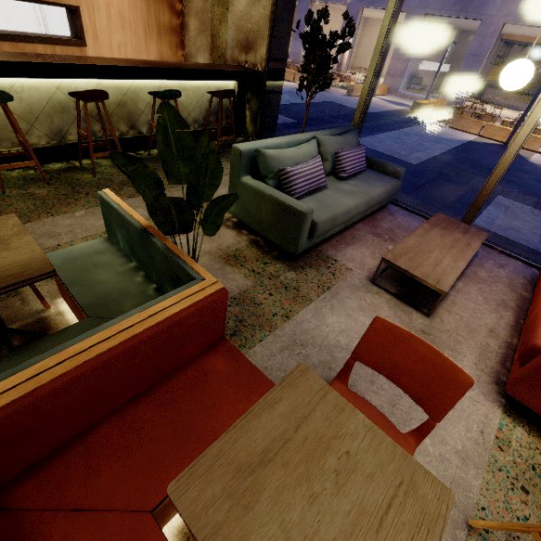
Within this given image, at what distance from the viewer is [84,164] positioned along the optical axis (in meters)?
4.06

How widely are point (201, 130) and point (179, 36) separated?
8.25ft

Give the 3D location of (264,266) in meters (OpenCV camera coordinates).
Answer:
(-0.06, -0.04, 2.93)

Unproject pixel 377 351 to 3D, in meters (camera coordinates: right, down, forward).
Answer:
(0.51, 0.39, 1.44)

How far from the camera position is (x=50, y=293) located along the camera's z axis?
2265 millimetres

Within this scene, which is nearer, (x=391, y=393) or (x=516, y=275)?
(x=391, y=393)

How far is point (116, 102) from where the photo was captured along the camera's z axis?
4.23 meters

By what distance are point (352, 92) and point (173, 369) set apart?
18040mm

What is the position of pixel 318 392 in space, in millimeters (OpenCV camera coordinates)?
(184, 469, 1150)

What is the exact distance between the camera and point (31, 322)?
2.05 m

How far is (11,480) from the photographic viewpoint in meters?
1.05

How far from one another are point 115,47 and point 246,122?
8.86 feet

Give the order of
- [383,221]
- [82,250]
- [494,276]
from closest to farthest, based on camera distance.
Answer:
1. [82,250]
2. [494,276]
3. [383,221]

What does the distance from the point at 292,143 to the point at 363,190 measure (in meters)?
1.02

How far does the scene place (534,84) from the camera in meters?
20.4

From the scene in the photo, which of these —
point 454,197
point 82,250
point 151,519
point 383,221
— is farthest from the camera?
point 454,197

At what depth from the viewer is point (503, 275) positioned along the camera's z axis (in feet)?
11.5

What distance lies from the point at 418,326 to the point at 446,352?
29cm

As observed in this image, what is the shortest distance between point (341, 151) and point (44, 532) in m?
3.88

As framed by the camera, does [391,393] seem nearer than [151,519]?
No

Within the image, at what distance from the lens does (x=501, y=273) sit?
3.53 metres

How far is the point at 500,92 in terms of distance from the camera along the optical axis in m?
20.2
